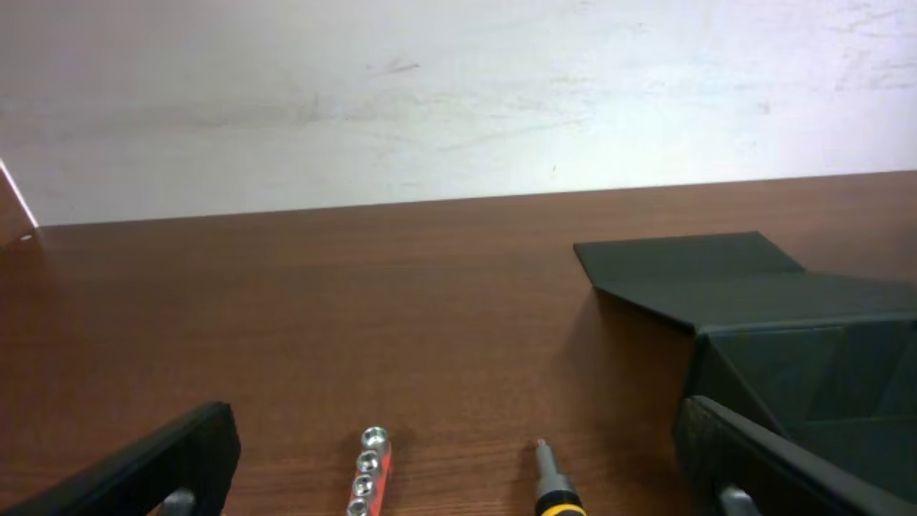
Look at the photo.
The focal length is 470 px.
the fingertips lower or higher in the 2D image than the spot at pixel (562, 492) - Higher
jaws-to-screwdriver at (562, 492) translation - Right by 2 in; down by 5 in; forward by 4 in
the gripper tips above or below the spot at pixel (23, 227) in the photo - Below
